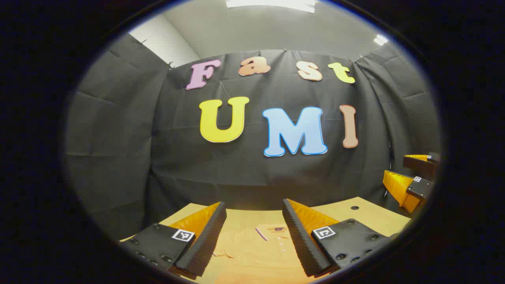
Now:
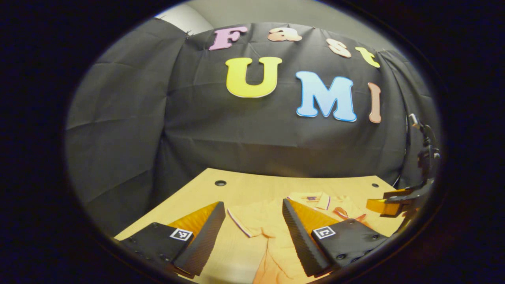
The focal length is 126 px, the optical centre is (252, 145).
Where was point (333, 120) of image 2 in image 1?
[302, 155]
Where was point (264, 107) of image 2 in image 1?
[235, 149]
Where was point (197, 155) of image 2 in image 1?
[181, 192]
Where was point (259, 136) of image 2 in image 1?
[231, 177]
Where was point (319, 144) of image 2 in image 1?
[290, 181]
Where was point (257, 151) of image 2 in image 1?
[231, 190]
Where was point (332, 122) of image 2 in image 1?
[301, 158]
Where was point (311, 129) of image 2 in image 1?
[280, 168]
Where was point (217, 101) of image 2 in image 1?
[193, 145]
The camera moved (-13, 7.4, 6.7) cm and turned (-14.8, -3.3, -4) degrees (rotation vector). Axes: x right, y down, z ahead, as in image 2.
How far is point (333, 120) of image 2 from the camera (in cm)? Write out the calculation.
In image 1: (302, 155)
Lens distortion: too large to triangulate
Estimated depth ≈ 59.6 cm
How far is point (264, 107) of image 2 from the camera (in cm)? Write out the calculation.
In image 1: (235, 149)
Lens distortion: too large to triangulate
Estimated depth ≈ 66.9 cm
